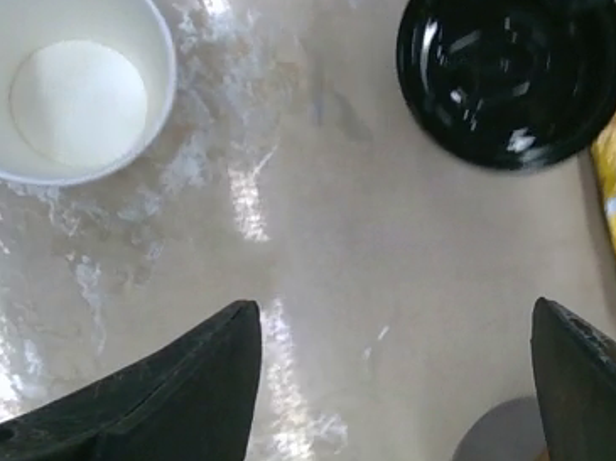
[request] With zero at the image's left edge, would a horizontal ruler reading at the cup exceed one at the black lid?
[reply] no
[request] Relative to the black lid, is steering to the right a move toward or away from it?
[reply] toward
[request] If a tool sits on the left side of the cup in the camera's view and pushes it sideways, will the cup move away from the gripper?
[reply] no
